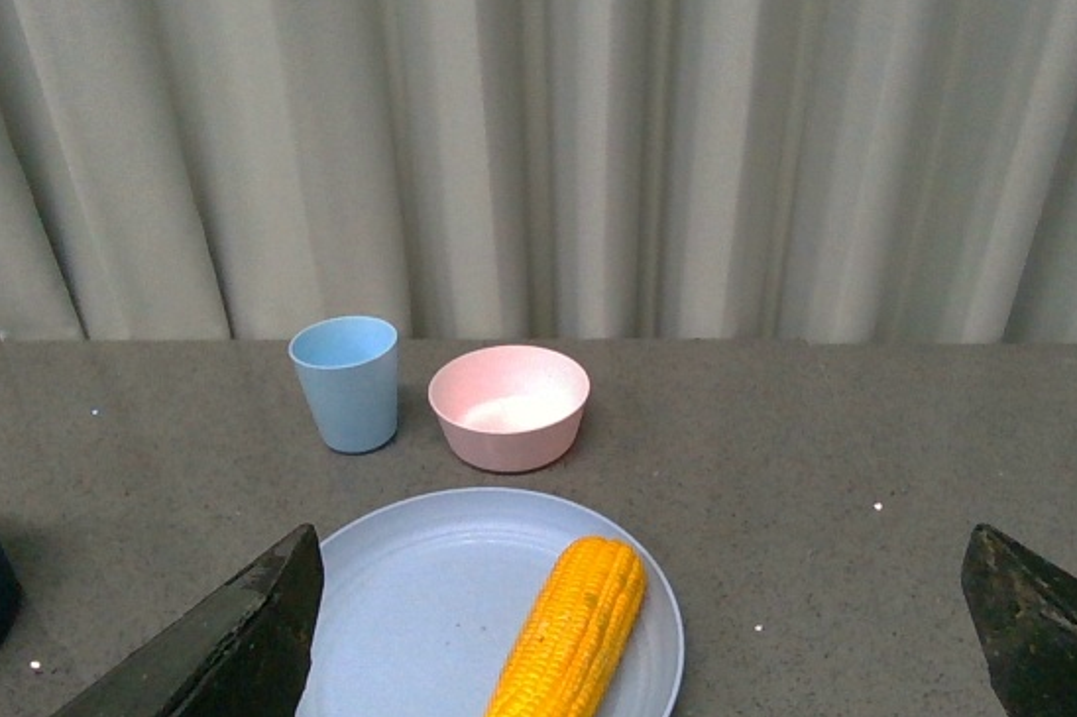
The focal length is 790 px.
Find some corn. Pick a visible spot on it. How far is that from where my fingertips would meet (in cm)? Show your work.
Where the fingertips would meet: at (625, 545), depth: about 10.0 cm
Corn: at (572, 639), depth: about 37.2 cm
Forward = object depth - fingertip depth = 37.2 - 10.0 = 27.2 cm
Right of the fingertips: about -0.3 cm
Down from the fingertips: about 10.6 cm
Distance = sqrt(forward^2 + right^2 + down^2) = sqrt(27.2^2 + (-0.3)^2 + 10.6^2) = 29.2 cm
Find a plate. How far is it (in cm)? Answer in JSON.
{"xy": [437, 574], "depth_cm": 46.7}
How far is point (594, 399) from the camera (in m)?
0.648
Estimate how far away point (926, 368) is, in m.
0.686
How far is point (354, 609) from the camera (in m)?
0.441
